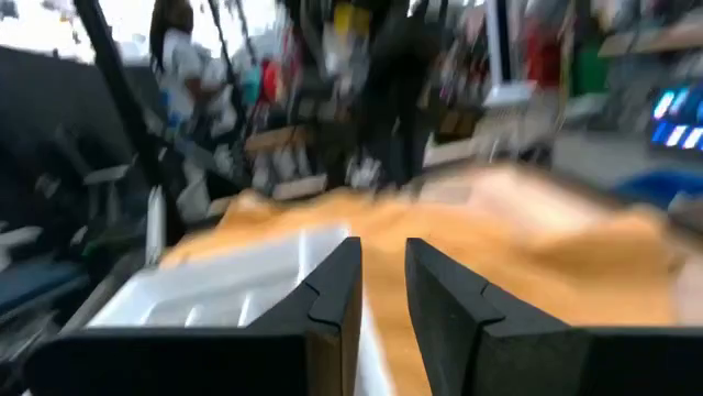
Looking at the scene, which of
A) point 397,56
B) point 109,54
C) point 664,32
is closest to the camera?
point 397,56

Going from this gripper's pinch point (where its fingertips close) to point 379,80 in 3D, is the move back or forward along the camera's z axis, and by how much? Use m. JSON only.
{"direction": "forward", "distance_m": 0.193}

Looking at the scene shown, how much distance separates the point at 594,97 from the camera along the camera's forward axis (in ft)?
12.144

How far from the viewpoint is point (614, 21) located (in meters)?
3.423

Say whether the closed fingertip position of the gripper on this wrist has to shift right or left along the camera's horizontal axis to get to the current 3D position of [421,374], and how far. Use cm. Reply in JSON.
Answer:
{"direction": "right", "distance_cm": 4.7}

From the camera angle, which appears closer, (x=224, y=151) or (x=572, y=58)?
(x=224, y=151)

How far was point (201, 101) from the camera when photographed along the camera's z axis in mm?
2281

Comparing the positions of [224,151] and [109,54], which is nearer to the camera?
[109,54]

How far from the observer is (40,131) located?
92.26 inches

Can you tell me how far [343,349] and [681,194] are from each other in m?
2.515

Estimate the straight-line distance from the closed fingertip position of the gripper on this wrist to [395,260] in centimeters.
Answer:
35.9

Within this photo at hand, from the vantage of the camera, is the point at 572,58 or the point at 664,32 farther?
the point at 572,58

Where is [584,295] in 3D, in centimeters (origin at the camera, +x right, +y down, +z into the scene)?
(21.7, 9.1, 32.7)

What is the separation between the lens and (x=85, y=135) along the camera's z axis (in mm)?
2752

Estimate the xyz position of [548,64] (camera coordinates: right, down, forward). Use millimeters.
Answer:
(2209, -1468, 3944)

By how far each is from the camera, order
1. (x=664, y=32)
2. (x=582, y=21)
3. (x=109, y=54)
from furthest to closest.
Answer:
(x=582, y=21)
(x=664, y=32)
(x=109, y=54)

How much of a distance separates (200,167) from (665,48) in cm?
395.0

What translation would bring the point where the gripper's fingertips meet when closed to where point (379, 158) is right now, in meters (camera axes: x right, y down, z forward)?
(0.015, -0.051, 0.199)

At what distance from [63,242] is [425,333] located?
2.624 metres

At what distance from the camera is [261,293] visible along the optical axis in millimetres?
385

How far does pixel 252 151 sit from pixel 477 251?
200.3 cm

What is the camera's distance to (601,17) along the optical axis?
3511 millimetres

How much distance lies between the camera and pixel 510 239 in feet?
1.279

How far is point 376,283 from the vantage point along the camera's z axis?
16.68 inches

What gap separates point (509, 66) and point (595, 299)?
375.1 centimetres

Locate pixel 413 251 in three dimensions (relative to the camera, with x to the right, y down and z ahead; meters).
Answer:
(0.017, 0.015, 0.098)

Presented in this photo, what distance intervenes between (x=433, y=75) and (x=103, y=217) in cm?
297.2
